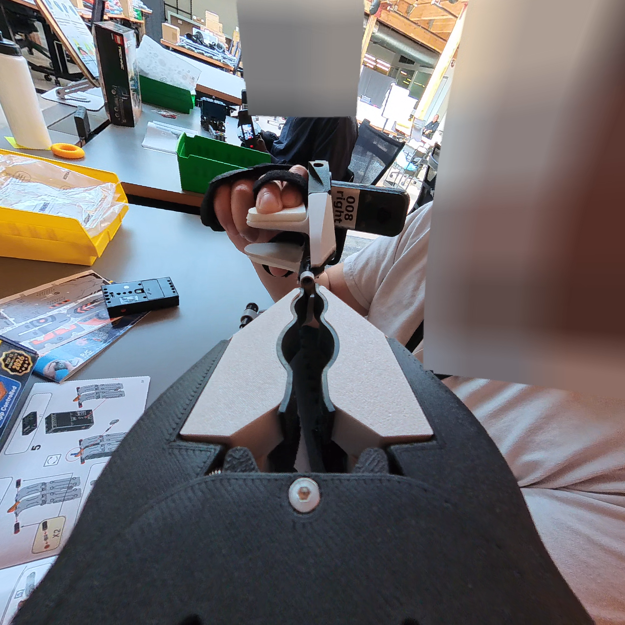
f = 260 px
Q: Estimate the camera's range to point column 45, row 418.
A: Estimated at 0.307 meters.
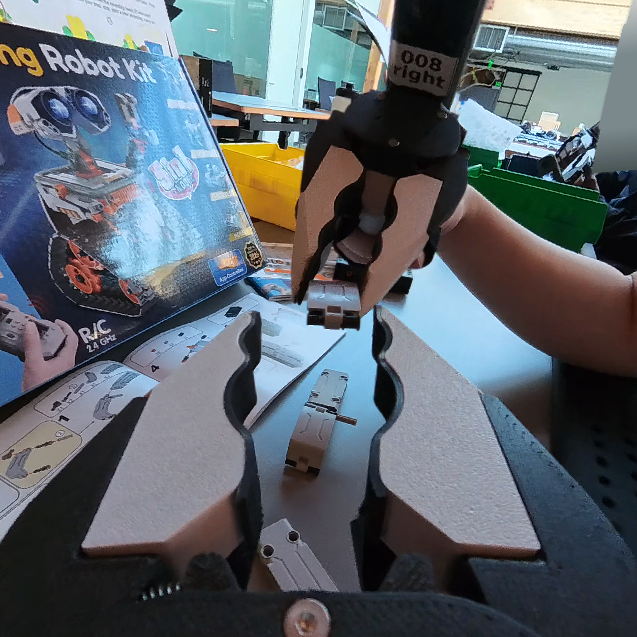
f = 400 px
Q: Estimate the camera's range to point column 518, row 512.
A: Estimated at 0.065 meters.
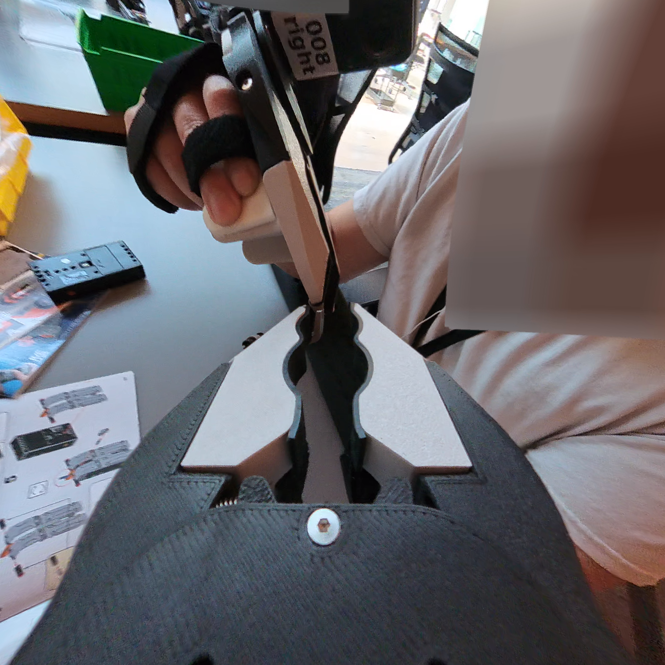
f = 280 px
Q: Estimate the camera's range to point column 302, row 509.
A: Estimated at 0.053 meters.
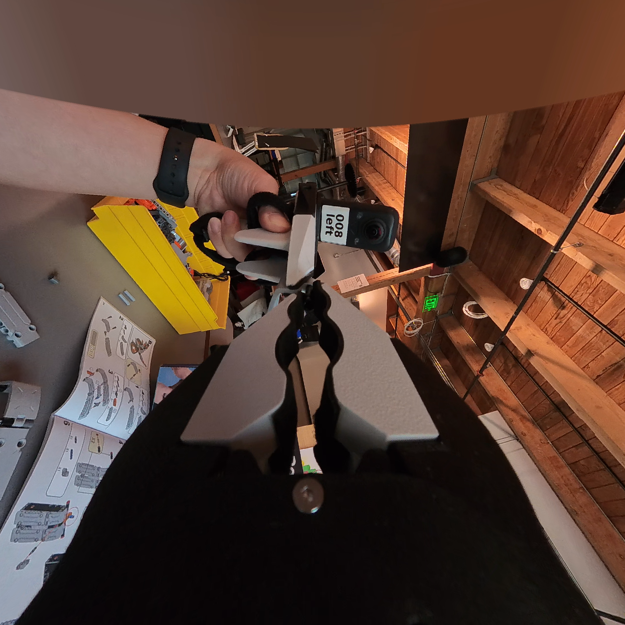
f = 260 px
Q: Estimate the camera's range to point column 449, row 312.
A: Estimated at 4.850 meters.
